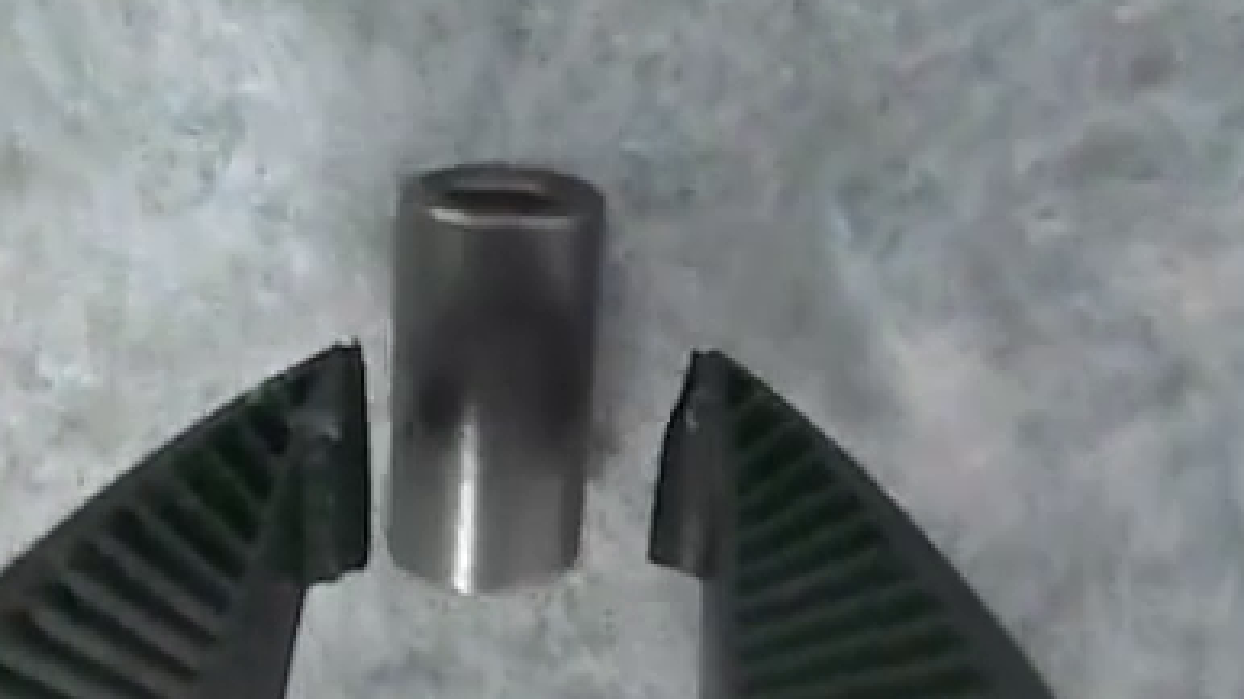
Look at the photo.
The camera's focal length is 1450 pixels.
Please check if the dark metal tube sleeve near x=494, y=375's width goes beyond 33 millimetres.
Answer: no
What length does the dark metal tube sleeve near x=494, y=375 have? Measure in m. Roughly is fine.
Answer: approximately 0.04 metres
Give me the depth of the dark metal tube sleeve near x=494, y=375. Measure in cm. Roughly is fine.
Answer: approximately 12 centimetres
